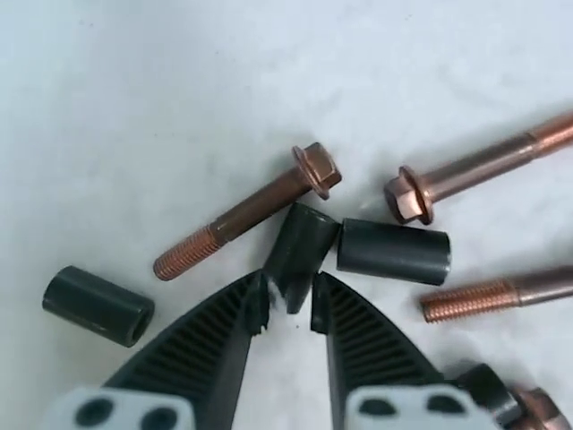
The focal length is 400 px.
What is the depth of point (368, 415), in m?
0.071
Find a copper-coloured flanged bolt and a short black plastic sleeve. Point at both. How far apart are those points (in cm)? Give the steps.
Copper-coloured flanged bolt: pixel (246, 210), depth: about 13.0 cm
Short black plastic sleeve: pixel (300, 245), depth: about 12.6 cm
Difference across the image: about 2.0 cm
Depth difference = 13.0 - 12.6 = 0.4 cm
Total distance = sqrt(difference across the image^2 + depth difference^2) = sqrt(2.0^2 + 0.4^2) = 2.0 cm
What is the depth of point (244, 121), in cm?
13.7
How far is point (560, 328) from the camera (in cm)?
13.1
